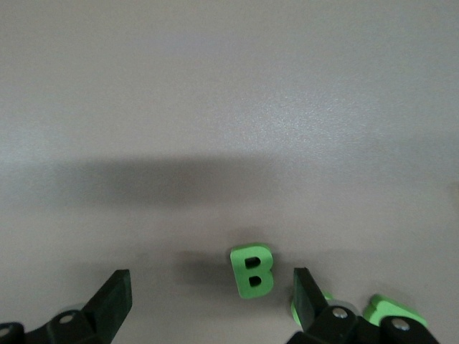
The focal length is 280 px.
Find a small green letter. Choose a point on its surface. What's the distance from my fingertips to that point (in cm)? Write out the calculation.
Where the fingertips would meet: at (212, 274), depth ≈ 16.4 cm
Small green letter: at (252, 258), depth ≈ 17.1 cm
Ahead = object depth - fingertip depth = 17.1 - 16.4 = 0.7 cm
Right of the fingertips ≈ 2.4 cm
Down from the fingertips ≈ -0.7 cm
Straight-line distance = √(ahead² + right² + down²) = √(0.7² + 2.4² + (-0.7)²) = 2.6 cm
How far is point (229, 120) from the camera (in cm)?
16.9
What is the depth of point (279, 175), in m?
0.17
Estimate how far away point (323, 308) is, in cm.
11.2
